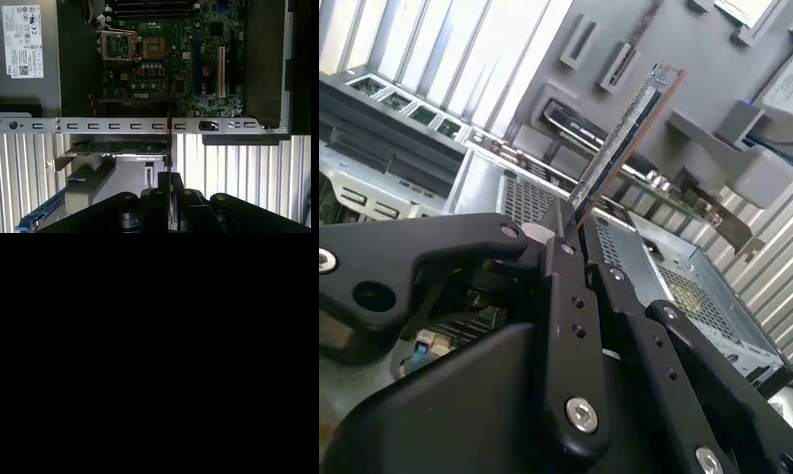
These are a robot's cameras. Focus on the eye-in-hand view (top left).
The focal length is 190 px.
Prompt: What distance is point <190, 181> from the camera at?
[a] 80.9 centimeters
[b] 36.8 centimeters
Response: [b] 36.8 centimeters

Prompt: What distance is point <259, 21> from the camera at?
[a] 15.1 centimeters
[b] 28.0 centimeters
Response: [b] 28.0 centimeters

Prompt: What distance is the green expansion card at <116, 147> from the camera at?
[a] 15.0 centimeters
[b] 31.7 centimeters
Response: [b] 31.7 centimeters

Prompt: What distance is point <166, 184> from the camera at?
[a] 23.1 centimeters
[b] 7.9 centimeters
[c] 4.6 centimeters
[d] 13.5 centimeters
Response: [d] 13.5 centimeters

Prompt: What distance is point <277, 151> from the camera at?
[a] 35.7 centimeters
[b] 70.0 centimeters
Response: [a] 35.7 centimeters

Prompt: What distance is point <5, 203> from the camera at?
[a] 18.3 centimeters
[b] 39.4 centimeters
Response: [b] 39.4 centimeters

